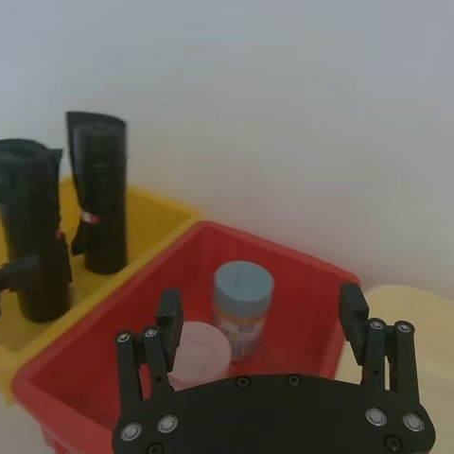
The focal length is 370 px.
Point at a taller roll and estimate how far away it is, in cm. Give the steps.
Position in the image: (96, 134)
Opposite edges: (78, 192), (125, 192)
Apparent size = 125 - 78 = 47 px
Physical size ≈ 4.3 cm
Depth = focal length · physical size / apparent size = 370 · 4.3 / 47 = 33.9 cm
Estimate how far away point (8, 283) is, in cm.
19.4
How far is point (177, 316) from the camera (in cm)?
16.0
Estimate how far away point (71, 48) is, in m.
0.441
